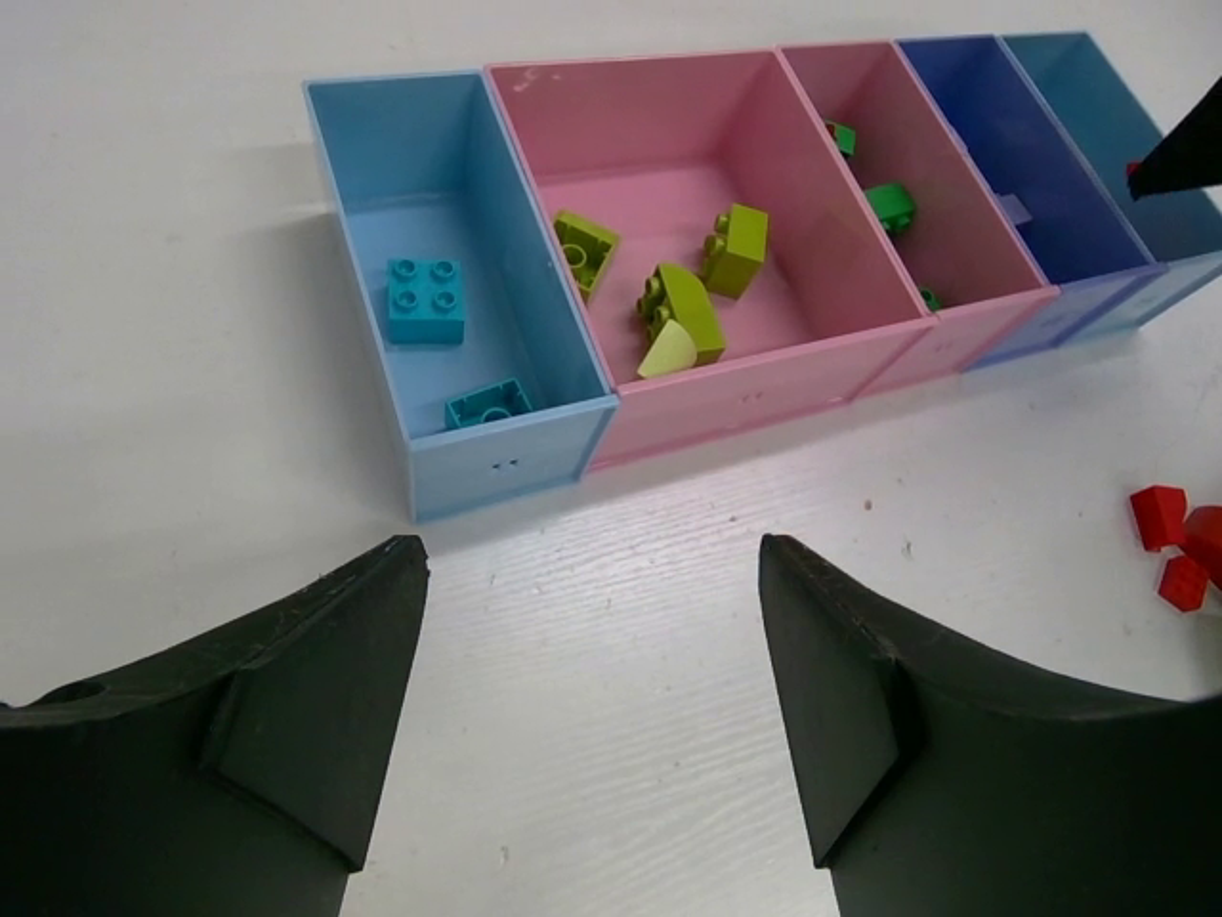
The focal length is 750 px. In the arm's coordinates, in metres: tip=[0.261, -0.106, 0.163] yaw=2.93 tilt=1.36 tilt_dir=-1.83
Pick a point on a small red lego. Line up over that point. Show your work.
Small red lego: at (1186, 581)
Spot straight below the gripper: (512, 690)
Gap right in the image ≈ 0.336 m
Gap up in the image ≈ 0.063 m
Image right, in the arm's axes = (cos(yaw), sin(yaw)) = (cos(2.93), sin(2.93)) = (-0.978, 0.210)
Image up, in the arm's axes = (-sin(yaw), cos(yaw)) = (-0.210, -0.978)
Move = gap right × image right + gap up × image up = 0.336 × (-0.978, 0.210) + 0.063 × (-0.210, -0.978) = (-0.342, 0.009) m
New position = tip + move = (0.261, -0.106) + (-0.342, 0.009) = (-0.081, -0.097) m
Distance to move = √((-0.342)² + 0.009²) = 0.342 m
Lined up before moving (within 0.02 m)? 0.342 ≥ 0.02, so no
